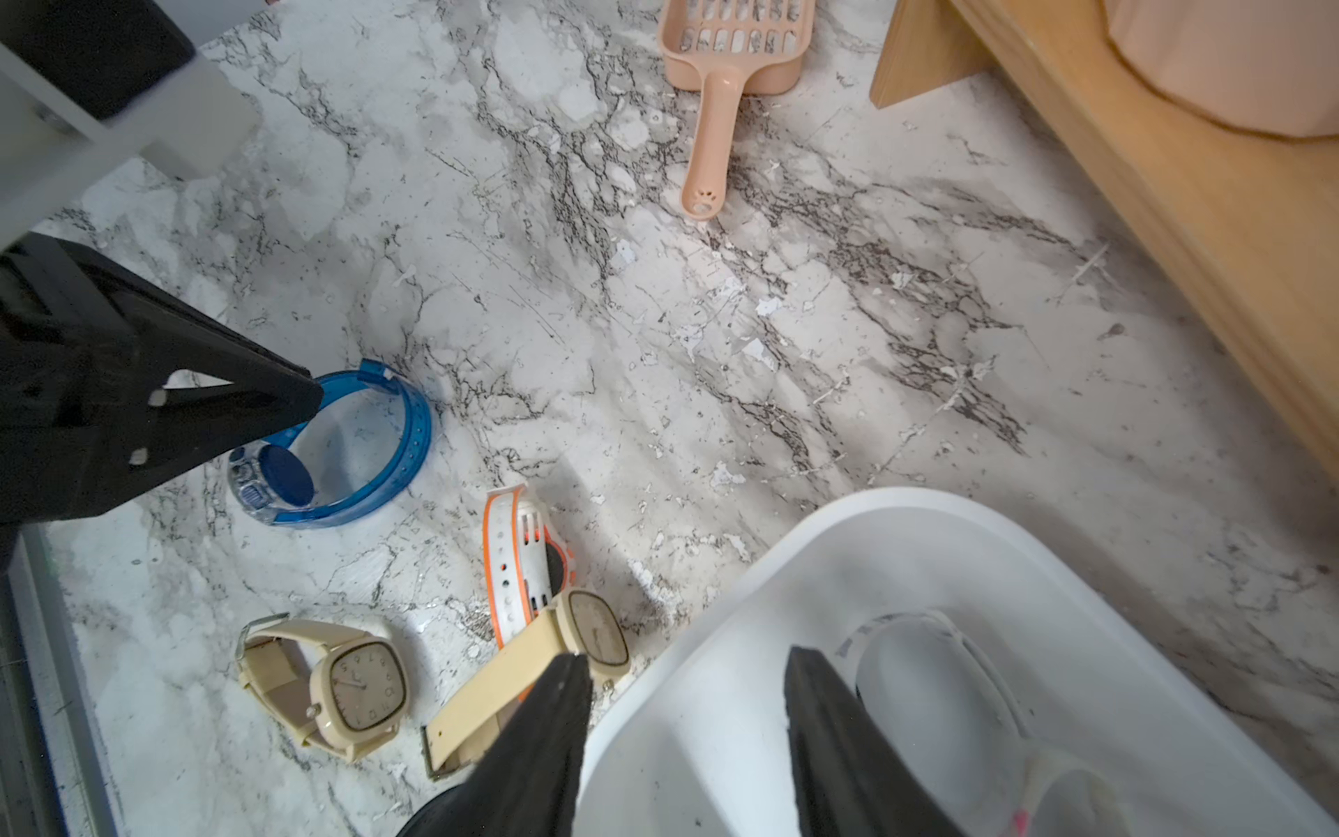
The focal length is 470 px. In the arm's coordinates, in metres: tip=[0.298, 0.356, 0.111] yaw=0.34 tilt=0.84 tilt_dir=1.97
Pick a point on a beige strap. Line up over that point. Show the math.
Beige strap: at (467, 725)
Going straight down, the gripper lands at: (683, 665)
Gap right in the picture ≈ -0.075 m
Gap up in the picture ≈ -0.021 m
Picture right, in the arm's axes = (cos(yaw), sin(yaw)) = (cos(0.34), sin(0.34)) = (0.943, 0.333)
Picture up, in the arm's axes = (-sin(yaw), cos(yaw)) = (-0.333, 0.943)
Move = gap right · picture right + gap up · picture up = -0.075 · (0.943, 0.333) + (-0.021) · (-0.333, 0.943) = (-0.064, -0.045) m
Target = tip + move = (0.298, 0.356) + (-0.064, -0.045) = (0.234, 0.311) m
Length of the move = √((-0.064)² + (-0.045)²) = 0.078 m
Lined up before moving (within 0.02 m)? 0.078 ≥ 0.02, so no
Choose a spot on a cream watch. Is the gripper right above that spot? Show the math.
Cream watch: at (341, 707)
Going straight down, the gripper lands at: (683, 665)
Gap right in the picture ≈ -0.124 m
Gap up in the picture ≈ -0.019 m
Picture right, in the arm's axes = (cos(yaw), sin(yaw)) = (cos(0.34), sin(0.34)) = (0.943, 0.333)
Picture up, in the arm's axes = (-sin(yaw), cos(yaw)) = (-0.333, 0.943)
Move = gap right · picture right + gap up · picture up = -0.124 · (0.943, 0.333) + (-0.019) · (-0.333, 0.943) = (-0.111, -0.059) m
Target = tip + move = (0.298, 0.356) + (-0.111, -0.059) = (0.187, 0.297) m
Length of the move = √((-0.111)² + (-0.059)²) = 0.126 m
Lined up (within 0.02 m)? 0.126 ≥ 0.02, so no
